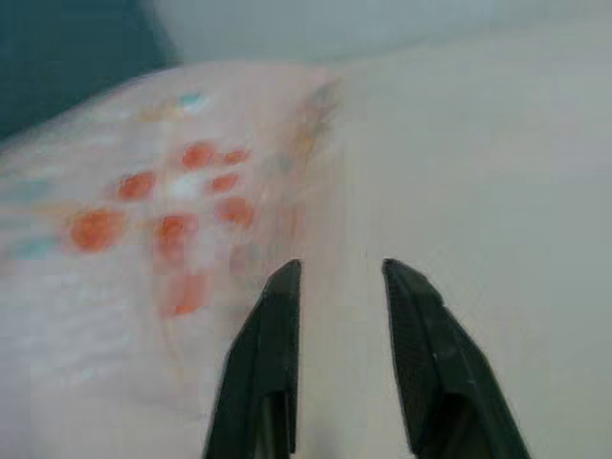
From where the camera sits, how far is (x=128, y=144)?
1.085ft

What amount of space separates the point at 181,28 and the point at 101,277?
810mm

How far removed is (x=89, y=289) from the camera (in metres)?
0.211

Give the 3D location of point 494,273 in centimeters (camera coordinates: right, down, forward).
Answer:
(14.3, 3.7, 29.4)

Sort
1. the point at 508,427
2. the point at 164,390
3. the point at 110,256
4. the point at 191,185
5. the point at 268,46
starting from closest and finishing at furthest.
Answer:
the point at 508,427
the point at 164,390
the point at 110,256
the point at 191,185
the point at 268,46

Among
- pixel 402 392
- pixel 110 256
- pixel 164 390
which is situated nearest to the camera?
pixel 402 392

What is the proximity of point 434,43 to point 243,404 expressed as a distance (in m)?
0.856

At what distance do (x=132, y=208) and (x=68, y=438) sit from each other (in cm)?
14.3

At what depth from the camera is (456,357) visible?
0.240 feet

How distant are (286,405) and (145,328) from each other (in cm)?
15.5

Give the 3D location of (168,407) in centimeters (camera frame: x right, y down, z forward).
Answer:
(-6.6, 8.7, 18.1)

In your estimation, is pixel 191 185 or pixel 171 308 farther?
pixel 191 185

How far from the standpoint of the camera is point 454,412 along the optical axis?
0.069 meters

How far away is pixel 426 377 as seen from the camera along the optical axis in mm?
75

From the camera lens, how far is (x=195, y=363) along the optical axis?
195 mm

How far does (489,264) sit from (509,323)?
57 mm

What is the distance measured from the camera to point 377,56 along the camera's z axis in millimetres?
789

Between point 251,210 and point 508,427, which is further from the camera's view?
point 251,210

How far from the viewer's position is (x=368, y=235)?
37.0cm

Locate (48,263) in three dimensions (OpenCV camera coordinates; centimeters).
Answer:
(-14.9, 2.2, 21.7)

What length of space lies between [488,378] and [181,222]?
0.228 metres

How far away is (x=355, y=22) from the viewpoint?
0.818 metres

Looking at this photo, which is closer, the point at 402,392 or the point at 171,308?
the point at 402,392
